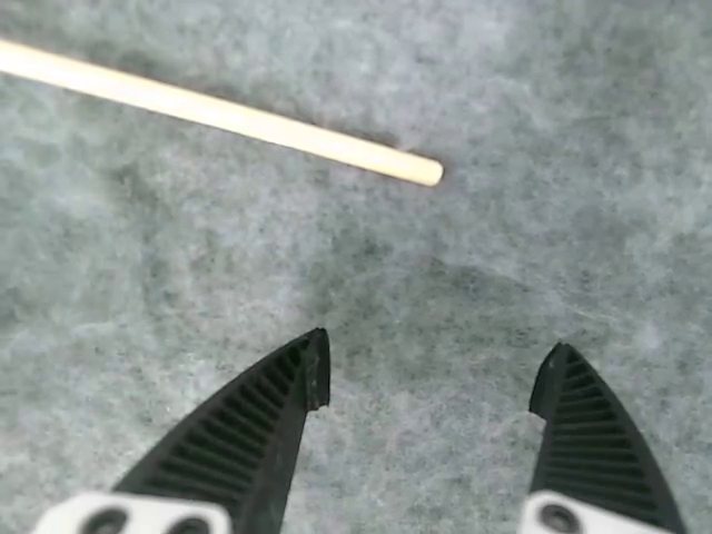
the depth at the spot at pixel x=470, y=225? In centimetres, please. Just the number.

12.1

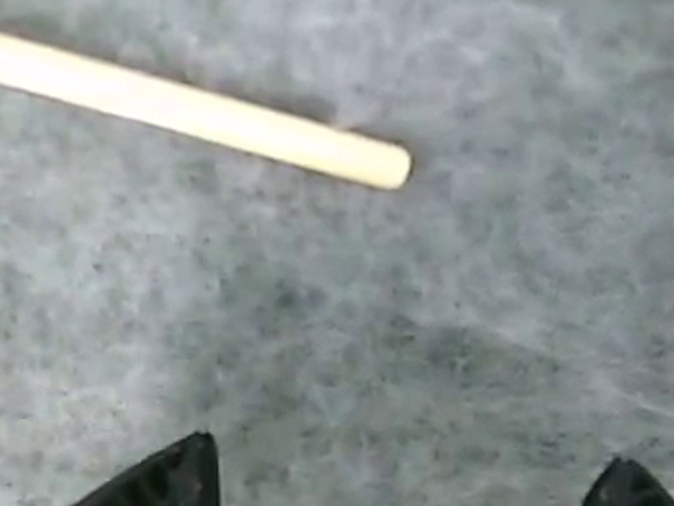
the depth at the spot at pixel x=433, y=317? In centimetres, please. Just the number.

12.4

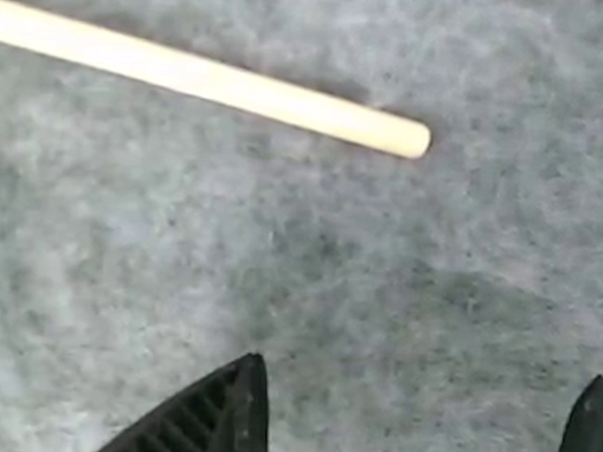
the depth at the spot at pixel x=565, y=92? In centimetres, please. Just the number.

12.0

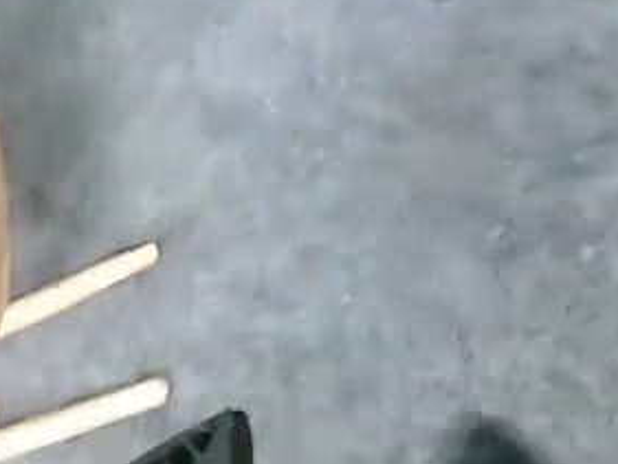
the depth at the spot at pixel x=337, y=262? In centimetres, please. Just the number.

22.1

